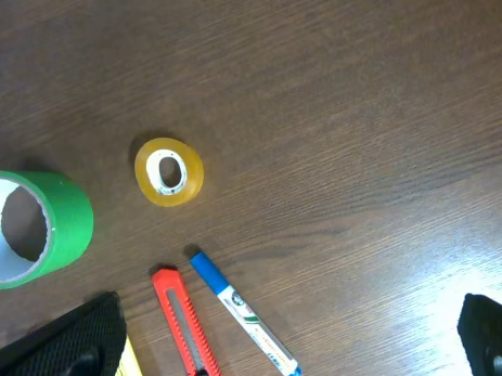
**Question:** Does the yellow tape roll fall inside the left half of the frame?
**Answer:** Yes.

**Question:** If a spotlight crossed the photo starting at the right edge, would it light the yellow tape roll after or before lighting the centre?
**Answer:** After.

